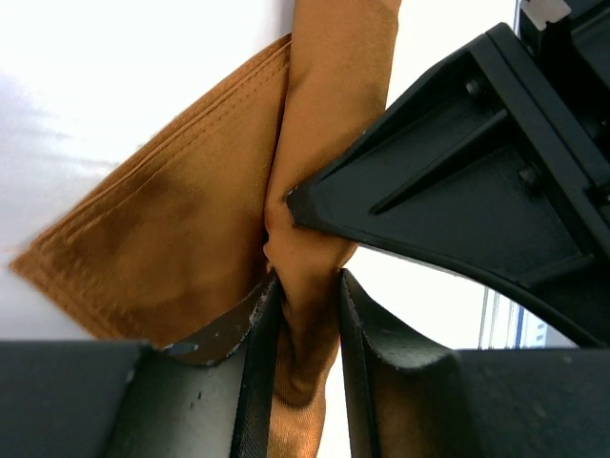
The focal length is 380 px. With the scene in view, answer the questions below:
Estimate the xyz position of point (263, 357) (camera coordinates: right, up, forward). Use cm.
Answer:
(-1.3, -3.5, 10.3)

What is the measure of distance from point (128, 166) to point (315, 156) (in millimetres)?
63

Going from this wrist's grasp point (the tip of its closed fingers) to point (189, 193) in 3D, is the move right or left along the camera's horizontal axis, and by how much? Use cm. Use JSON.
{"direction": "left", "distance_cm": 4.0}

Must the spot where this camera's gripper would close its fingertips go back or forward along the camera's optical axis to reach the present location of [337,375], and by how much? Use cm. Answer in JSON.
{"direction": "forward", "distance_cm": 3.8}

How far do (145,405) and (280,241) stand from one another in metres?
0.10

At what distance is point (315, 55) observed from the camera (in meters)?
0.14

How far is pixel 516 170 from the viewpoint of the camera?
0.10 meters

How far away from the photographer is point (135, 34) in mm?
115

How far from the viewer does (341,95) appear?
13.7cm

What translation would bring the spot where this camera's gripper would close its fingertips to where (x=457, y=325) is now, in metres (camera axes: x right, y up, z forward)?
(0.104, -0.048, 0.111)

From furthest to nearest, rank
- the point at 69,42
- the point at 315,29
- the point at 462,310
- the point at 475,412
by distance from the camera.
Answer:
the point at 462,310 > the point at 315,29 > the point at 69,42 > the point at 475,412

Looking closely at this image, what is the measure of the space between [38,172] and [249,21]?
8.9cm

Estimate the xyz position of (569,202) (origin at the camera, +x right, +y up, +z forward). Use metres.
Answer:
(0.058, 0.006, 0.083)

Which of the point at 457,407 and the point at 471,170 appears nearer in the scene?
the point at 457,407

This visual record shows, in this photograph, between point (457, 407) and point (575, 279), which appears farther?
point (575, 279)

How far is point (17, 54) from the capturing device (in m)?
0.10

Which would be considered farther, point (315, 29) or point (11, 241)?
point (315, 29)

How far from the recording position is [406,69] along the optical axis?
20.1 centimetres

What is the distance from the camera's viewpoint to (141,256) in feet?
0.40

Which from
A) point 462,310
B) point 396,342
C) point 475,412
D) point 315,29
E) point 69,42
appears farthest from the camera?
point 462,310

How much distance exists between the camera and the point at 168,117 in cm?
12.3

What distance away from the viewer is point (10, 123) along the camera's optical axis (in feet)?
0.32

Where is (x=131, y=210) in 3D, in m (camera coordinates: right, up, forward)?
(-0.057, 0.006, 0.118)

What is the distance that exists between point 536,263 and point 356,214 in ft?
0.17

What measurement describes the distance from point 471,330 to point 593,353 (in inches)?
10.40

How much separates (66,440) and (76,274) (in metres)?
0.09

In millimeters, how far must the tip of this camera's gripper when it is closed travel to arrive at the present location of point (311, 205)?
34
